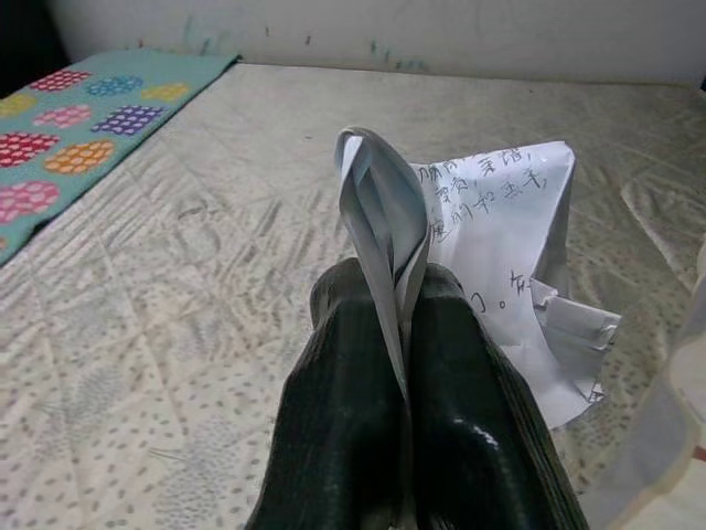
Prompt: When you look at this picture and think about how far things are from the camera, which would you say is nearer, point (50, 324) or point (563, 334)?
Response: point (563, 334)

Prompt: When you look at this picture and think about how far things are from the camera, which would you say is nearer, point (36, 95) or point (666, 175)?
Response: point (666, 175)

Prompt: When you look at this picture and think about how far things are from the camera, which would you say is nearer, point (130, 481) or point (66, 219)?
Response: point (130, 481)

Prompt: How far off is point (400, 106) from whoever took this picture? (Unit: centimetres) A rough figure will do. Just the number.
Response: 100

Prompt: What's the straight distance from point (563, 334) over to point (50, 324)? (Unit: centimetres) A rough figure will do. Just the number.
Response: 61

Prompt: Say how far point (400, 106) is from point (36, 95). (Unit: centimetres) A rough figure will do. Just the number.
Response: 85

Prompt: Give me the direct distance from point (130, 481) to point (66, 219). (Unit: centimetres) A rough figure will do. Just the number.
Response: 48

